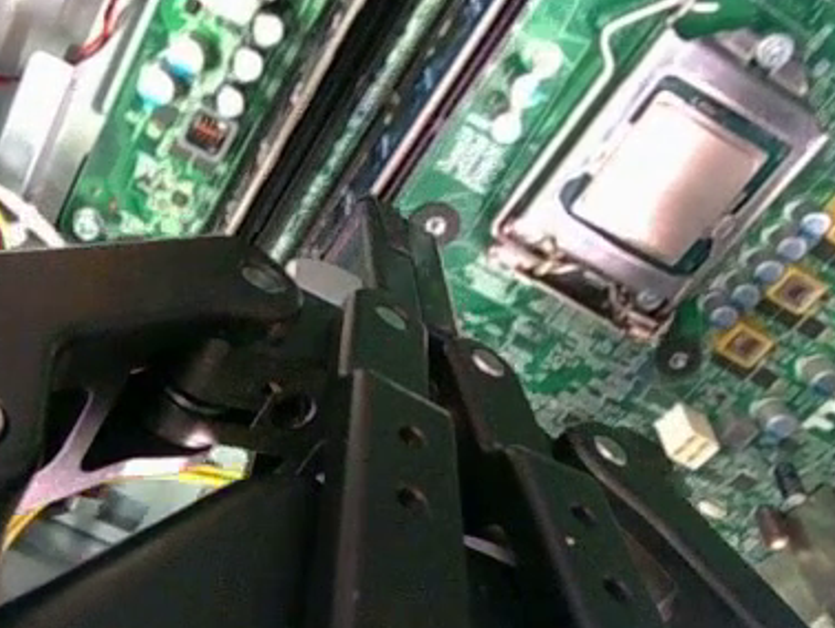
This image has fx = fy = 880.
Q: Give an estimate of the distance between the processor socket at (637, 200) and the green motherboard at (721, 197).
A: 0.7 inches
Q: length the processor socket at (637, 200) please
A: 2.6 inches
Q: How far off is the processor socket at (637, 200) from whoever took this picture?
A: 7.8 inches
